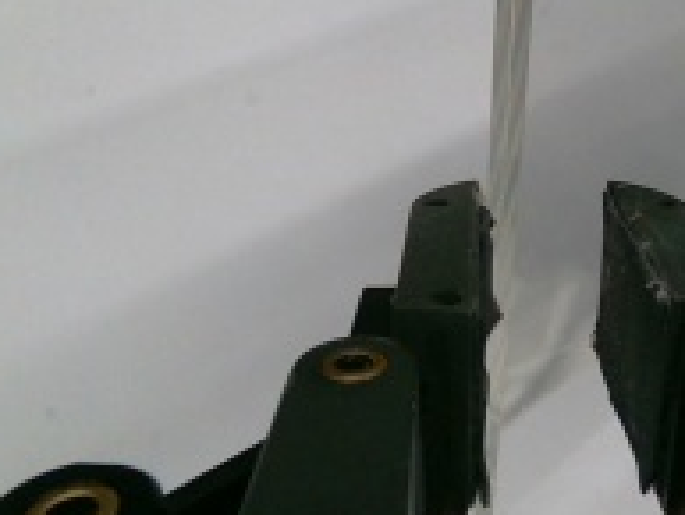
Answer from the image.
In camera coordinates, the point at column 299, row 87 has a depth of 36.1 centimetres.
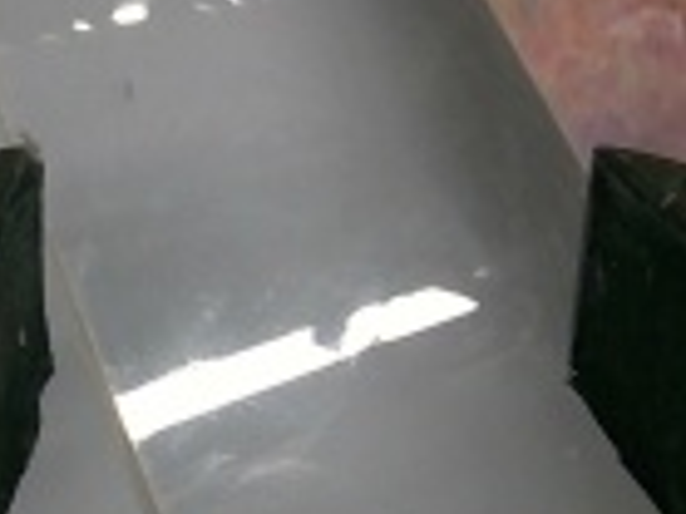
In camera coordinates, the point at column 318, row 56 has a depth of 16.9 centimetres.
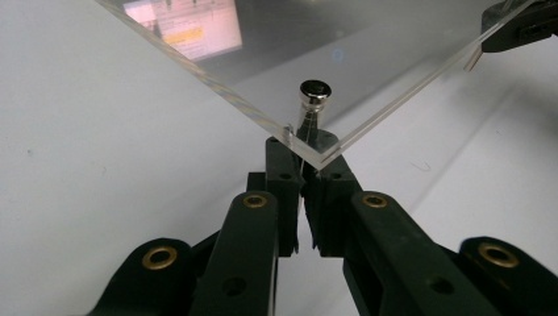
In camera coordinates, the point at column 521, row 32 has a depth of 20.5 centimetres.
